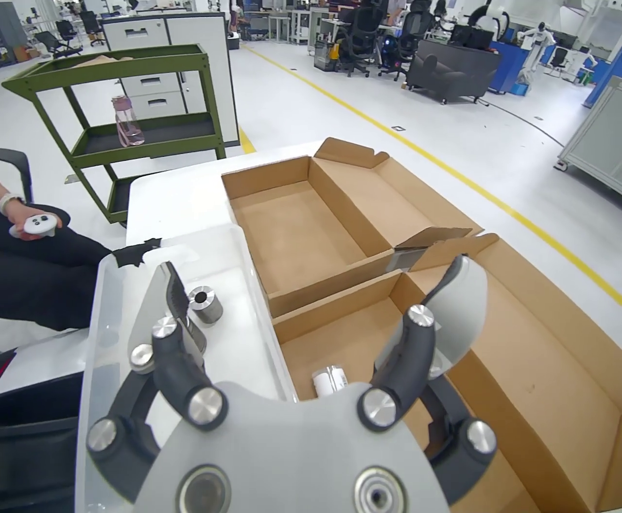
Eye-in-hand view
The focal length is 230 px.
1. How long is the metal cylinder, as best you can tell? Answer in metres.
Roughly 0.060 meters.
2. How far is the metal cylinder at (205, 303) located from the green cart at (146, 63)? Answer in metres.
Roughly 0.966 meters.
